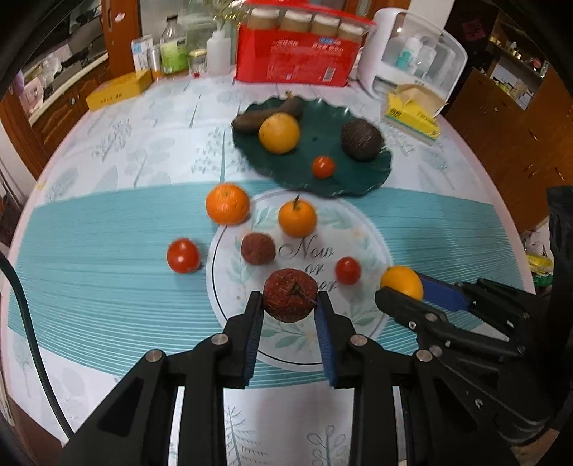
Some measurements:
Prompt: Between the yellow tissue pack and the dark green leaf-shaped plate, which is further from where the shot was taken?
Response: yellow tissue pack

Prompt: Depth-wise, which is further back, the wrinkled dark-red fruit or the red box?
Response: red box

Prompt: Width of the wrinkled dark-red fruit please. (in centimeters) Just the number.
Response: 2.8

